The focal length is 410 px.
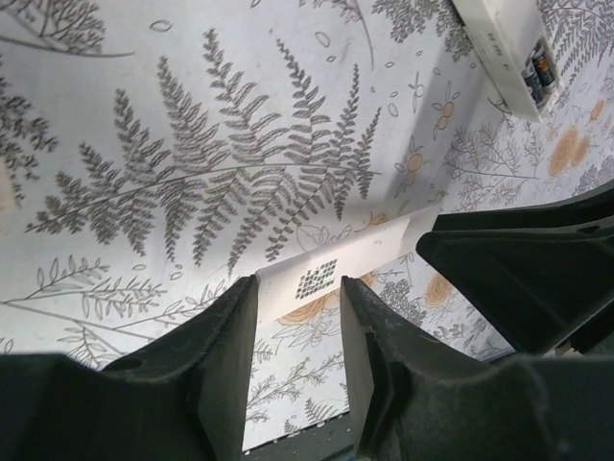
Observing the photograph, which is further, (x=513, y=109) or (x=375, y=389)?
(x=513, y=109)

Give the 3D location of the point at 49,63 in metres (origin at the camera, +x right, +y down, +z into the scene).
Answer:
(-0.075, -0.048, 0.120)

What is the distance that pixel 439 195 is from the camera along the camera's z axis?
274 mm

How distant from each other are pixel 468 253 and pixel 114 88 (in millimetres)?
172

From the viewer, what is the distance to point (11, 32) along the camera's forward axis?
4.40 inches

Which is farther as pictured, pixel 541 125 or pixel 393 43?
pixel 541 125

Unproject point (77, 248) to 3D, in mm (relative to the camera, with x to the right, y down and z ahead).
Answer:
(-81, 6, 146)

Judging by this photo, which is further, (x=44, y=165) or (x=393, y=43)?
(x=393, y=43)

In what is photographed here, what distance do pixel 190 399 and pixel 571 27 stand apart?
350mm

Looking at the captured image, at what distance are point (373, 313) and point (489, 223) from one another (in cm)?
15.9

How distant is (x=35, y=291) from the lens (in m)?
0.143

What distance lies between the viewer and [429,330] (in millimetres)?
351

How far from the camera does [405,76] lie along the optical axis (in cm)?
20.9

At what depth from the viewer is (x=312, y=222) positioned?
211 millimetres

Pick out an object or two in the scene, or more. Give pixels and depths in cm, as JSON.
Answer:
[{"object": "batteries", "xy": [537, 72], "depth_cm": 24.4}]

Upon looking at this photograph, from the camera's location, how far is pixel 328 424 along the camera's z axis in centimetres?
30.8

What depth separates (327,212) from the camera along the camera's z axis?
215mm

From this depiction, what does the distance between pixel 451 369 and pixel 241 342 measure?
57 millimetres
